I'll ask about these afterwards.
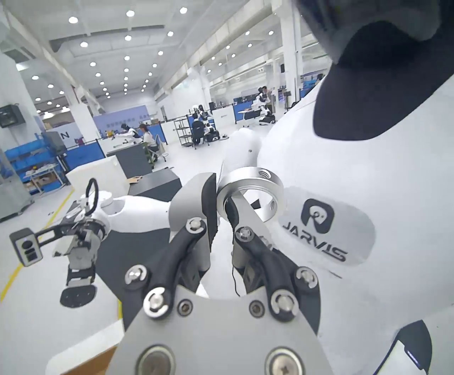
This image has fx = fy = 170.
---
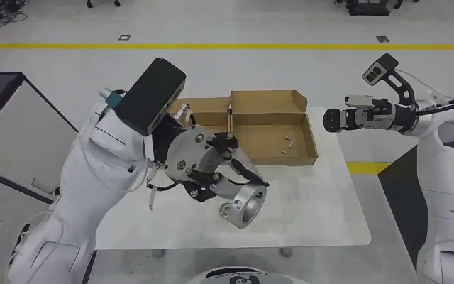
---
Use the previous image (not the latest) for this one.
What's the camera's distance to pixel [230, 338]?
~5 cm
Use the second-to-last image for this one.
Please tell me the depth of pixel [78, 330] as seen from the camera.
~126 cm
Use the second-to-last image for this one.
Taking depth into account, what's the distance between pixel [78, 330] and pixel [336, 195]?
~205 cm
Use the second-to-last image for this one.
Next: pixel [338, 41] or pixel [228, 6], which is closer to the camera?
Pixel [338, 41]
